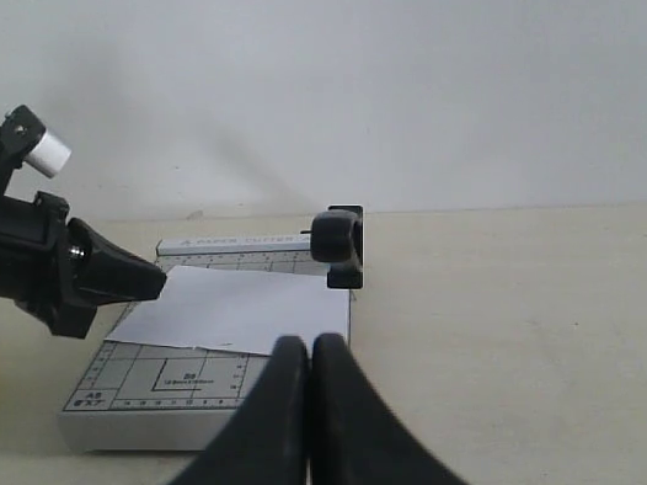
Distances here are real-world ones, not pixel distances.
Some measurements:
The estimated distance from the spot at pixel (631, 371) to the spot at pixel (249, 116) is 446mm.
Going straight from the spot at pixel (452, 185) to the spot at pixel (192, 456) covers 426mm.
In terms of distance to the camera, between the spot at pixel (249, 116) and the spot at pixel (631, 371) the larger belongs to the spot at pixel (249, 116).
